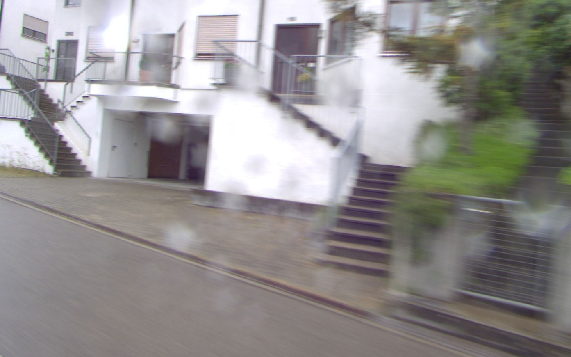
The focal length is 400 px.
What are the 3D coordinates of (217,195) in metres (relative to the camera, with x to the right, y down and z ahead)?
(-1.46, 0.36, 8.86)

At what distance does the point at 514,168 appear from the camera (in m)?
5.62

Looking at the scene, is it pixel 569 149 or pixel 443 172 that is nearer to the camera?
pixel 443 172

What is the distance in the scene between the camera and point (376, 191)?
23.4 feet

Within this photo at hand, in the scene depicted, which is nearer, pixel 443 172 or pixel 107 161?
pixel 443 172

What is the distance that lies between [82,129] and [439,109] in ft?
39.6

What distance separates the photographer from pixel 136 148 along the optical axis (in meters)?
15.6

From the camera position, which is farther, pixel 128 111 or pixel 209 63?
pixel 128 111

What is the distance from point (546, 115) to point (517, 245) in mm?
4881

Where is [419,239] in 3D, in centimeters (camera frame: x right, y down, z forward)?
(134, 58, 397)

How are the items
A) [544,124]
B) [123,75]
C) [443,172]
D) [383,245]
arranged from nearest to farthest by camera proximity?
1. [443,172]
2. [383,245]
3. [544,124]
4. [123,75]

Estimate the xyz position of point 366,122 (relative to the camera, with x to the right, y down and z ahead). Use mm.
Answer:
(1904, -1261, 9358)

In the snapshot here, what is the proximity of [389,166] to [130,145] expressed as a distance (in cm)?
1069

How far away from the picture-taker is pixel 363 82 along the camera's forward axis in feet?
30.7

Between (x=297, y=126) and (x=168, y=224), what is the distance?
3411 mm

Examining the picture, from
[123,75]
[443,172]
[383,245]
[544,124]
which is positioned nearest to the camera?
[443,172]

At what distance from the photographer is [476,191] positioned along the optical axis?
4.29m

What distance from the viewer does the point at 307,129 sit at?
8.68 m

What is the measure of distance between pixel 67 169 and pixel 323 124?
8858 mm

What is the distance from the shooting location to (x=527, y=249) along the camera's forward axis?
431cm

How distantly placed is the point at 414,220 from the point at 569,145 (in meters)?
3.95

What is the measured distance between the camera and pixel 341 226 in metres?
6.46

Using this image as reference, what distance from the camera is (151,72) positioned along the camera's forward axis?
13.6 m
